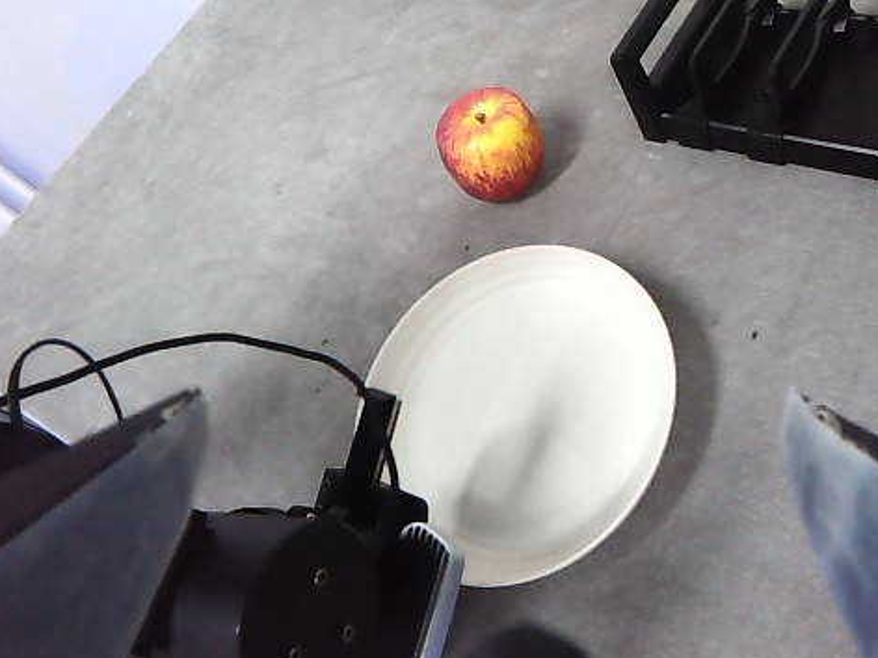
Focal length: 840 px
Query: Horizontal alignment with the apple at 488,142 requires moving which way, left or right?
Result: For the apple at 488,142, it's left.
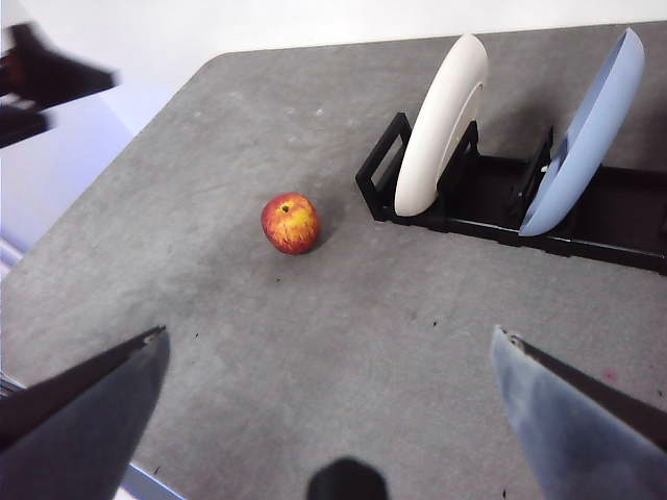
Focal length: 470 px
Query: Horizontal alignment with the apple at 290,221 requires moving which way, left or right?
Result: For the apple at 290,221, it's left.
